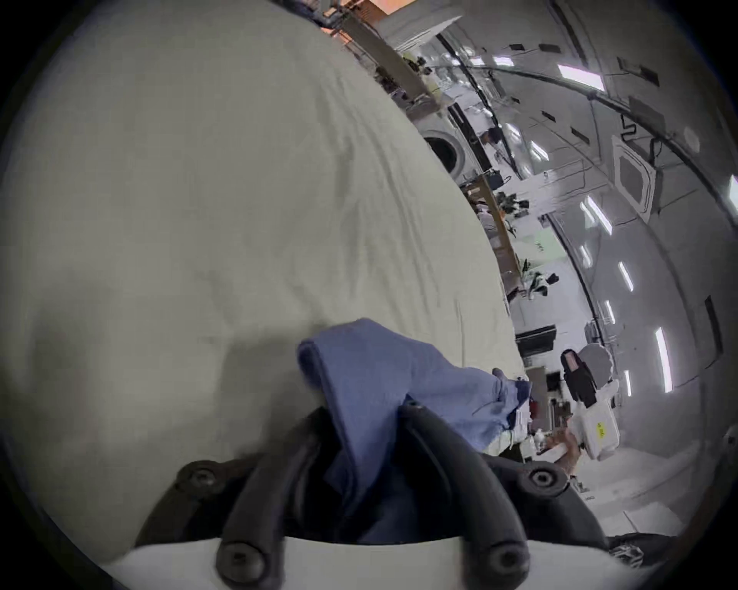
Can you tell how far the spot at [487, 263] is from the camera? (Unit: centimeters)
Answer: around 90.7 centimetres
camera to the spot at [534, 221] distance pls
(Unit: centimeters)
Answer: around 568.1 centimetres
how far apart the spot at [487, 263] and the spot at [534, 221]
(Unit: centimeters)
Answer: around 725.7 centimetres
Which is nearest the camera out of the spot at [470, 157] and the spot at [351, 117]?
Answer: the spot at [351, 117]
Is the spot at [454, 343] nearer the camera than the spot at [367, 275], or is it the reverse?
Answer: the spot at [367, 275]
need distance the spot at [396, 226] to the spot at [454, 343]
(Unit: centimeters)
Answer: around 20.0 centimetres
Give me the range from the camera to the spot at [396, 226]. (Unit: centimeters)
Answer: around 26.8 centimetres
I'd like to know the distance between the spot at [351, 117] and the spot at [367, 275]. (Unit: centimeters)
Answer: around 26.1 centimetres
